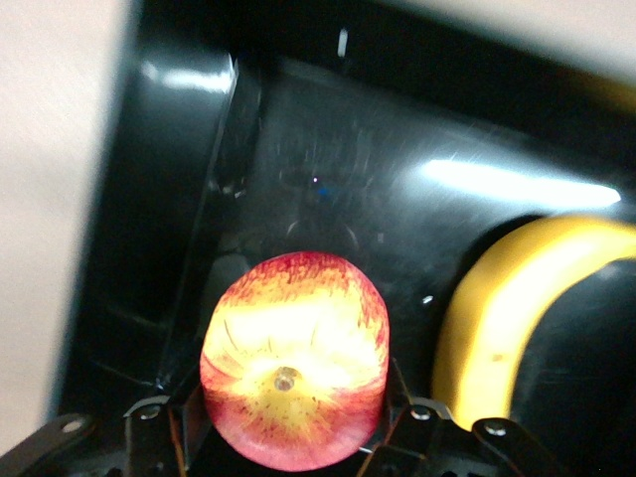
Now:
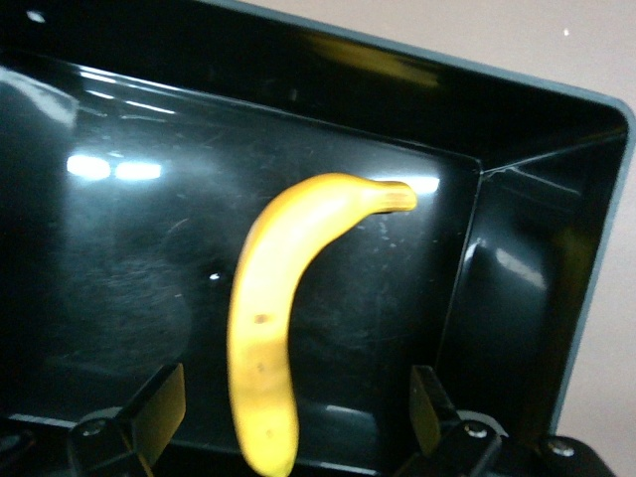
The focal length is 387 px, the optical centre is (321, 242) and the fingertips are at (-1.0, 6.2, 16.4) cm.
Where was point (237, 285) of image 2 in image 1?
[477, 322]
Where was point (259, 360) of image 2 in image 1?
[488, 394]
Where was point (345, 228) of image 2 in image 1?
[587, 273]
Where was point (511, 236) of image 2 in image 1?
out of view
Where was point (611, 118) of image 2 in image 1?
out of view
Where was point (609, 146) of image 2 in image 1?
out of view
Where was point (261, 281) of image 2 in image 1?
[503, 322]
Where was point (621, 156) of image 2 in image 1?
out of view
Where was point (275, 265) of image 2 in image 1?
[519, 308]
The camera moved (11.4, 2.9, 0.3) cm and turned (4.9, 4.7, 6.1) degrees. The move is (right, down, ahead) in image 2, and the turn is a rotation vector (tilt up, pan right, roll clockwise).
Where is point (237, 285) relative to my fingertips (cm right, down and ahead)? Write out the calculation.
Match in image 1: (477, 322)
Lens distortion: small
With the camera's turn undone = (477, 322) rotated by (-4.9, -4.7, -6.1) degrees = (453, 339)
Parallax in x = 453 - 237 = 216 px
Pixels from centre = 453 - 321 = 132 px
Depth = (focal length × move right - pixels from centre × move ahead) / parallax = (387 × 11.4 - 132 × 0.3) / 216 = (4411.8 - 39.6) / 216 = 4372.2 / 216 = 20.2 cm
Right of the camera = (x - centre x) × depth / focal length = (237 - 321) × 20.2 / 387 = -4.4 cm
Down from the camera = (y - centre y) × depth / focal length = (285 - 242) × 20.2 / 387 = 2.2 cm
From the fingertips = (right, down, depth) - fingertips = (-4.4, 2.2, 20.2) - (-1.0, 6.2, 16.4) = (-3.4, -4.0, 3.8) cm
Between the fingers? no
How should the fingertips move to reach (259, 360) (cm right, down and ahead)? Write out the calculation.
Match in image 1: (488, 394)
Lens distortion: small
With the camera's turn undone = (488, 394) rotated by (-4.9, -4.7, -6.1) degrees = (474, 410)
Parallax in x = 474 - 259 = 215 px
Pixels from centre = 474 - 321 = 153 px
Depth = (focal length × move right - pixels from centre × move ahead) / parallax = (387 × 11.4 - 153 × 0.3) / 215 = (4411.8 - 45.9) / 215 = 4365.9 / 215 = 20.3 cm
Right of the camera = (x - centre x) × depth / focal length = (259 - 321) × 20.3 / 387 = -3.3 cm
Down from the camera = (y - centre y) × depth / focal length = (360 - 242) × 20.3 / 387 = 6.2 cm
From the fingertips = (right, down, depth) - fingertips = (-3.3, 6.2, 20.3) - (-1.0, 6.2, 16.4) = (-2.3, 0.0, 3.9) cm
Between the fingers? no
